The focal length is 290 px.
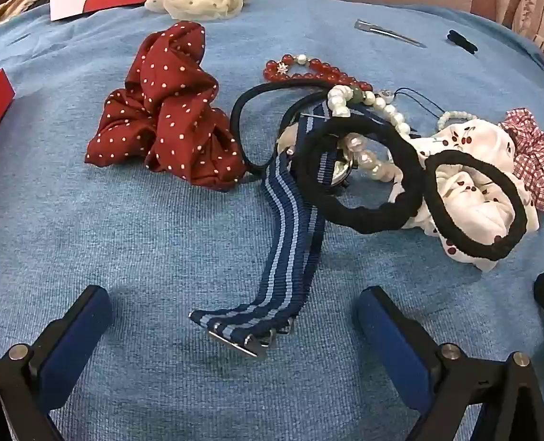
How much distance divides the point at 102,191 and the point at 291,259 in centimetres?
9.5

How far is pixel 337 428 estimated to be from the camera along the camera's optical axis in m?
0.081

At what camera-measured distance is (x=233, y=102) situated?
0.546 ft

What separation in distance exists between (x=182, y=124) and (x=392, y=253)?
0.335 feet

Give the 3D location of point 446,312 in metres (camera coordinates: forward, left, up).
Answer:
(0.107, -0.077, -0.040)

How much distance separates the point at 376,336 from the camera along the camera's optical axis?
9.1 cm

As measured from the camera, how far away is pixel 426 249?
4.85 inches

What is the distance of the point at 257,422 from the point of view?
0.265 feet

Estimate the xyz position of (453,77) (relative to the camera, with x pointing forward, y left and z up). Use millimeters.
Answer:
(221, -182, 133)

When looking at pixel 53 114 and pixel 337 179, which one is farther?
pixel 53 114

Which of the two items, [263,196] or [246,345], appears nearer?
[246,345]

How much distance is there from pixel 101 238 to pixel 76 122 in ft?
0.310

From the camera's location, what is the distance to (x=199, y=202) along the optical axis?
127 millimetres

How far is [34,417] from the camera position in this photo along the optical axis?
3.5 cm

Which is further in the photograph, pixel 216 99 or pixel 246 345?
pixel 216 99

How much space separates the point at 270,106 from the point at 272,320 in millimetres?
128

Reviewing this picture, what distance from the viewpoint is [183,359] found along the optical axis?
9.0cm

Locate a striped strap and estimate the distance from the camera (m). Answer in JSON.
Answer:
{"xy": [281, 247], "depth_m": 0.114}
